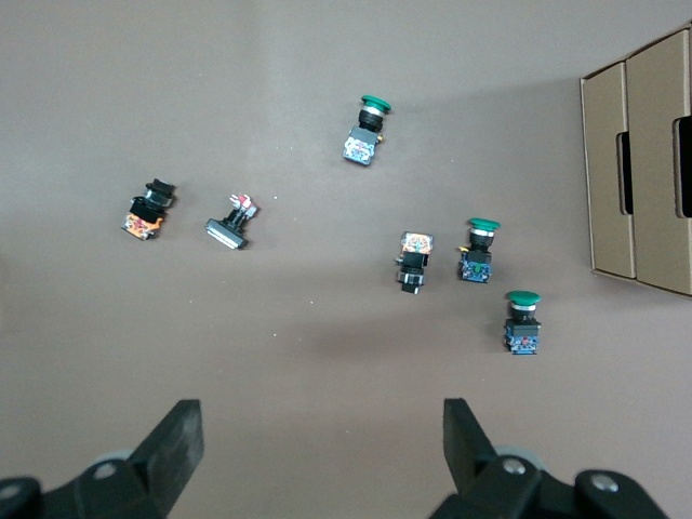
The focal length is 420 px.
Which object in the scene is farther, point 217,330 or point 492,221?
point 217,330

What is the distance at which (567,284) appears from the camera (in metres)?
0.55

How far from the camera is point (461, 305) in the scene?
55.8 centimetres

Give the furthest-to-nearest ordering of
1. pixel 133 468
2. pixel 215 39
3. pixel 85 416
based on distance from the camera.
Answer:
1. pixel 85 416
2. pixel 215 39
3. pixel 133 468

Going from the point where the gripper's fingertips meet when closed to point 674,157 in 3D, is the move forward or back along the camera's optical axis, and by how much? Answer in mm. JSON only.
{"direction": "forward", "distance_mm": 219}

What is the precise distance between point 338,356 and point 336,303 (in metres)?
0.07

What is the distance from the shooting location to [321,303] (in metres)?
0.56

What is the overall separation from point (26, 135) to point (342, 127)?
1.342 ft

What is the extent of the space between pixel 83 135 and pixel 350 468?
577 mm

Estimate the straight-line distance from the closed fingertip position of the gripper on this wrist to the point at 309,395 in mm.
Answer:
436

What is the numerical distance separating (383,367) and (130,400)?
359 millimetres

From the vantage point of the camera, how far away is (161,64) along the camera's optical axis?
0.52 metres

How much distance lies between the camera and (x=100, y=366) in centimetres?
57.9

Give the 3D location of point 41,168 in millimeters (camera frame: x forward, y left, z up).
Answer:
(542, 402, 122)

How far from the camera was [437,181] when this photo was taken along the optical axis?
21.08 inches

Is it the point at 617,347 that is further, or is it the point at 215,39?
the point at 617,347

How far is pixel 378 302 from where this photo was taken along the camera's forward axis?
55.9 cm

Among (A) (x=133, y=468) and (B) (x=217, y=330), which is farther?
(B) (x=217, y=330)

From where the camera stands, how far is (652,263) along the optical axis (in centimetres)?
43.0

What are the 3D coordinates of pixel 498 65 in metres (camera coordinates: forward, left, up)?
(0.514, -0.186, 0.242)

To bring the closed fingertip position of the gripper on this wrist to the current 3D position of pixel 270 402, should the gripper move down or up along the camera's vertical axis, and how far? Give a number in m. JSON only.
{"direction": "down", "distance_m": 0.138}

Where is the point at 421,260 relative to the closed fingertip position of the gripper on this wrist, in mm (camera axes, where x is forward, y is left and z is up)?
(368, -102, 61)

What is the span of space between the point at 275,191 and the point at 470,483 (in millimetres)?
472

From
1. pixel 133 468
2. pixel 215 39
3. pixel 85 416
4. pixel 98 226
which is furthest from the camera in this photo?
pixel 85 416

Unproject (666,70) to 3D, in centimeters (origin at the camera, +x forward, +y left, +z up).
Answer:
(37.9, -29.0, 17.4)

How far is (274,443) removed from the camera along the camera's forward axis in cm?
59.1

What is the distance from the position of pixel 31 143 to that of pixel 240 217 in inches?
11.46
